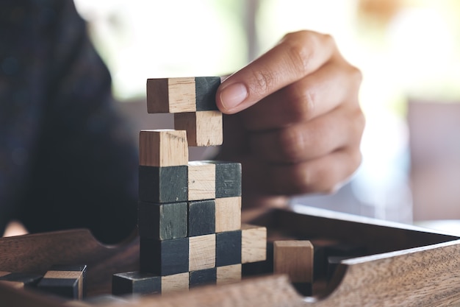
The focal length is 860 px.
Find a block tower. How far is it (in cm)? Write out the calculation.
Position in the image: (187, 197)
Endpoints: (184, 78), (190, 286)
Size in pixels = sqrt((190 - 184)**2 + (286 - 78)**2) = 208 px
Real size ~ 11.5 cm
Distance from the camera = focal length * real size / size in pixels = 860 * 11.5 / 208 = 47.5 cm
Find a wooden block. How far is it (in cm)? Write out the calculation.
Position in the image: (162, 148)
Endpoints: (139, 146), (187, 149)
Size in pixels = sqrt((187 - 139)**2 + (149 - 146)**2) = 48 px
Real size ~ 2.6 cm
Distance from the camera = focal length * real size / size in pixels = 860 * 2.6 / 48 = 46.6 cm
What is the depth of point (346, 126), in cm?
69.0
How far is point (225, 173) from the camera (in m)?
0.498
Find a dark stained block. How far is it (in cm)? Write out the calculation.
Position in the image: (65, 281)
Endpoints: (38, 283), (84, 280)
Size in pixels = sqrt((84 - 38)**2 + (283 - 280)**2) = 46 px
Real size ~ 2.4 cm
Distance from the camera = focal length * real size / size in pixels = 860 * 2.4 / 46 = 44.9 cm
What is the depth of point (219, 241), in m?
0.492
